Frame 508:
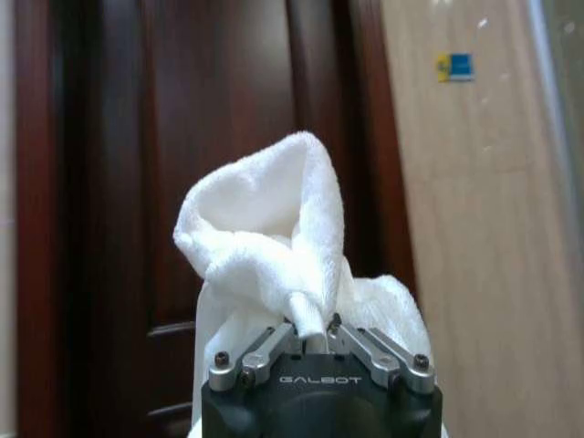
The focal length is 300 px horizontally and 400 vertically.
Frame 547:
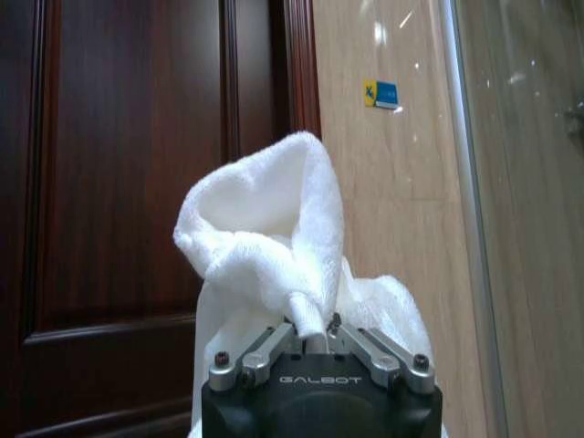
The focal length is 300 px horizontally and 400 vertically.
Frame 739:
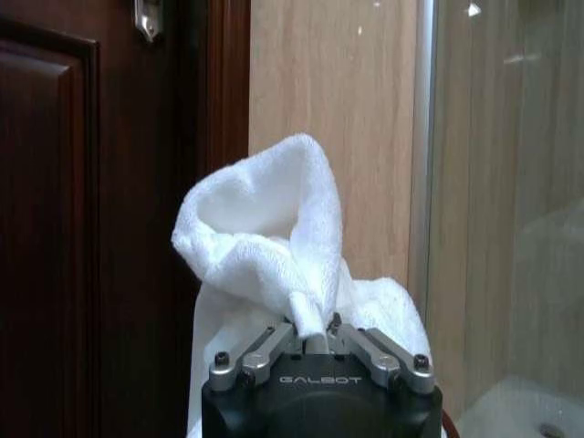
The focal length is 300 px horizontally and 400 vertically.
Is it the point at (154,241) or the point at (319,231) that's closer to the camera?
The point at (319,231).
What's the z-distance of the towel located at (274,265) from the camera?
196 millimeters.
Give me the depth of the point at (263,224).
246 millimeters.
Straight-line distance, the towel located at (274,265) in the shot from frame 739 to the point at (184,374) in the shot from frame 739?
420 millimeters.
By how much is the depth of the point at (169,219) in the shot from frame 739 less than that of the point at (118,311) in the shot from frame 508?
154 millimeters.
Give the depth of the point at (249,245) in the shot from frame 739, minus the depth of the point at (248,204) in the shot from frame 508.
-34 millimeters.
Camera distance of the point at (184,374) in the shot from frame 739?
529 millimeters.
